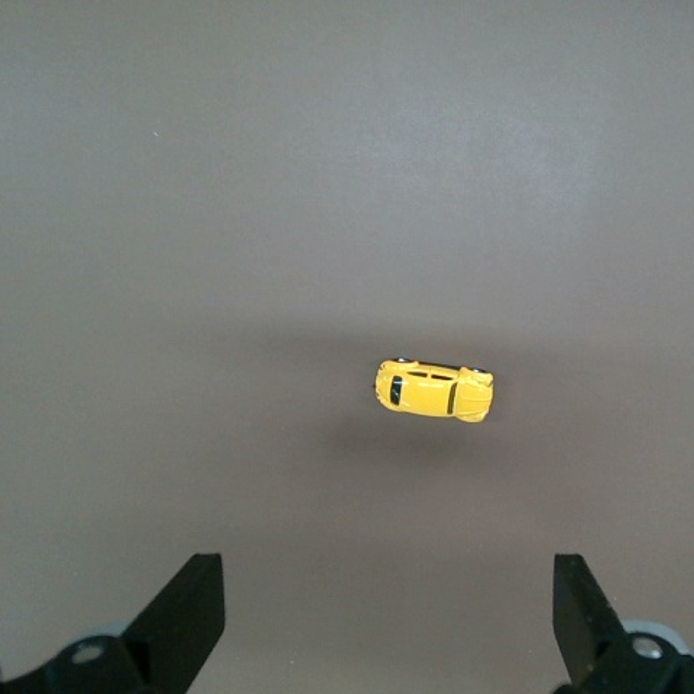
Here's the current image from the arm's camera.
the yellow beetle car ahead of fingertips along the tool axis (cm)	32
